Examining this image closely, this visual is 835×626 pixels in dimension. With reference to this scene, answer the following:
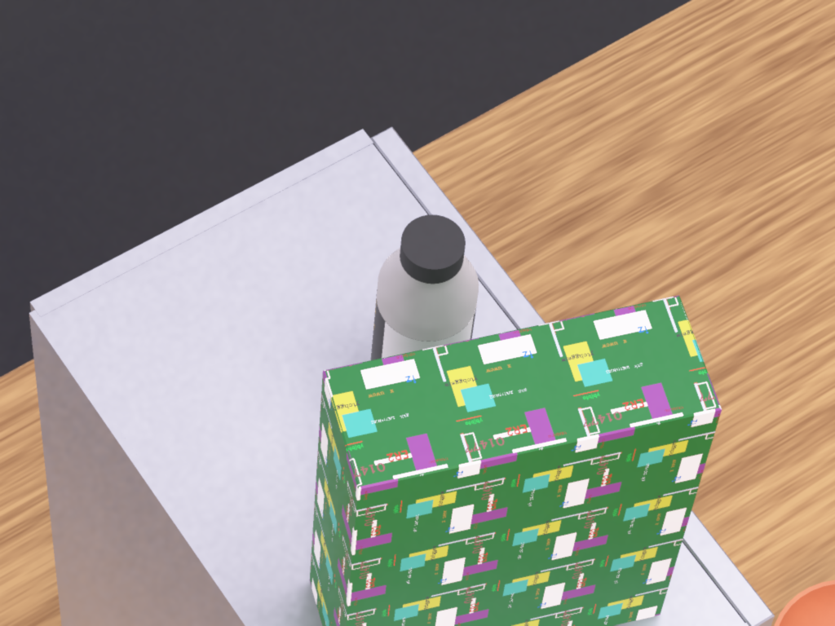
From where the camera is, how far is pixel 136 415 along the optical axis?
148.2 centimetres

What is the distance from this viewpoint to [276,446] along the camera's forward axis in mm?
1478

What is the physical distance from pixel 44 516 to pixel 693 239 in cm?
52.3

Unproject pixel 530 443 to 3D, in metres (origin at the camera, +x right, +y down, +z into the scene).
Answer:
(0.047, 0.054, 1.253)

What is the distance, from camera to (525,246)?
2.216 meters

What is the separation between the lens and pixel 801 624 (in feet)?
6.746

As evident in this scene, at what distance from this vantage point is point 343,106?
10.448ft

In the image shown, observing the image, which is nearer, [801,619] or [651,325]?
[651,325]

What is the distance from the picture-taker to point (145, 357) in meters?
1.499

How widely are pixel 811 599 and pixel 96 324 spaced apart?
0.720 meters

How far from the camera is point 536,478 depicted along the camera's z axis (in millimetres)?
1276

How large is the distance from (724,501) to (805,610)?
0.106 m

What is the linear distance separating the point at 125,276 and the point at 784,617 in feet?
2.258

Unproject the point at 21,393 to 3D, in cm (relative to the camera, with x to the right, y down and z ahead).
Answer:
(-28.0, 5.7, 212.9)

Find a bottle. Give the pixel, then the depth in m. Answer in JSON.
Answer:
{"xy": [425, 290], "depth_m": 1.405}

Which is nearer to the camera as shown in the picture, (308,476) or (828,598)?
(308,476)

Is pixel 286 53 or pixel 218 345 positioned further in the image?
pixel 286 53

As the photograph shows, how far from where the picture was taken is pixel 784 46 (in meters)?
2.322
